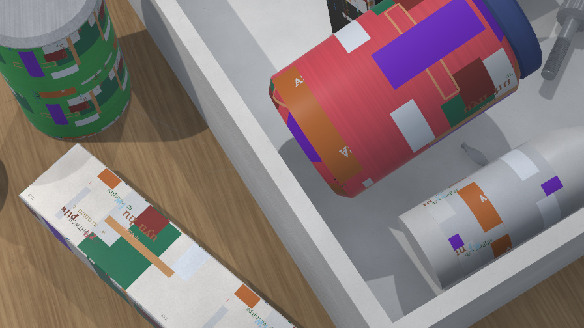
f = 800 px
Can you tell how far the bolt seen at x=570, y=26 is from the camera? Answer in a sentence.
In camera coordinates, the bolt seen at x=570, y=26 has a depth of 21.5 inches.

Depth of the jar seen at x=401, y=83 from the viewer? Answer in a sentence.
The estimated depth of the jar seen at x=401, y=83 from the camera is 16.9 inches.

How far is the spot at x=492, y=112 from me, looking through this camera? Answer in a sentence.
In this image, the depth of the spot at x=492, y=112 is roughly 21.0 inches.

Depth to the spot at x=546, y=75, please. Answer in a sentence.
The camera depth at the spot at x=546, y=75 is 21.0 inches.

Report the depth value at the spot at x=238, y=95. Answer in a sentence.
Seen from the camera, the spot at x=238, y=95 lies at a depth of 18.0 inches.

distance camera the spot at x=498, y=147
Answer in a sentence.
Relative to the camera, the spot at x=498, y=147 sits at a depth of 20.5 inches.

Quick one: depth of the spot at x=34, y=315? Answer in a sentence.
The spot at x=34, y=315 is at a depth of 18.7 inches.

Estimate the distance that separates the spot at x=238, y=95 and the jar seen at x=401, y=83. Answer in a sentence.
The segment joining the spot at x=238, y=95 and the jar seen at x=401, y=83 has a length of 3.7 inches.

